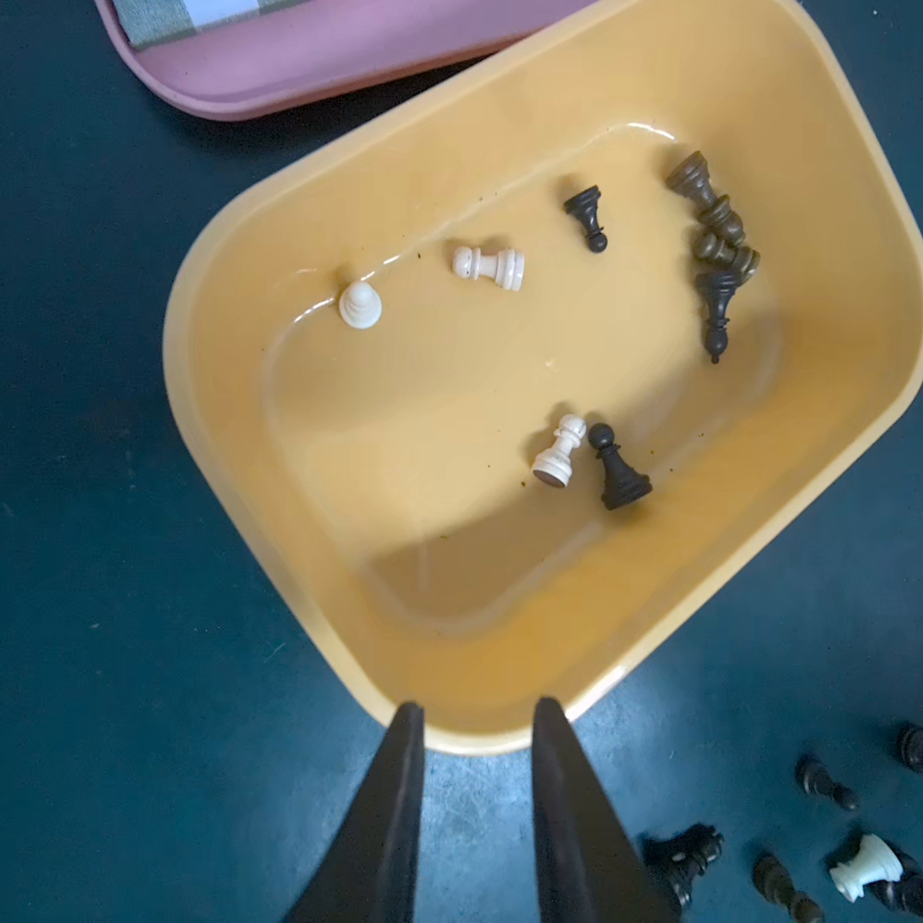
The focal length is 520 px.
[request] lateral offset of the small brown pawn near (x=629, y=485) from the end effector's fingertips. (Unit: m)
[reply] 0.061 metres right
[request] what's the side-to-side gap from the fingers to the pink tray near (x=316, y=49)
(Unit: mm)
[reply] 60 millimetres left
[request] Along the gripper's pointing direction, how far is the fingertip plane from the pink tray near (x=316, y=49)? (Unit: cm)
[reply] 17.6 centimetres
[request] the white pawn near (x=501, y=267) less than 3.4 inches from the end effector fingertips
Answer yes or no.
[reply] No
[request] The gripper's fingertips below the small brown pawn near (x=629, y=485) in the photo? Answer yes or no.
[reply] Yes
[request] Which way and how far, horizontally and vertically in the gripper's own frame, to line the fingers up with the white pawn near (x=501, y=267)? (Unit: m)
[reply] 0.010 metres right and 0.056 metres up
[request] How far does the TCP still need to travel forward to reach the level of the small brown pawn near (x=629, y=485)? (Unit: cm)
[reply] 11.6 centimetres
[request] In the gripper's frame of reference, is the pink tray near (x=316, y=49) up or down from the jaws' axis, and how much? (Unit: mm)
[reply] 126 millimetres up
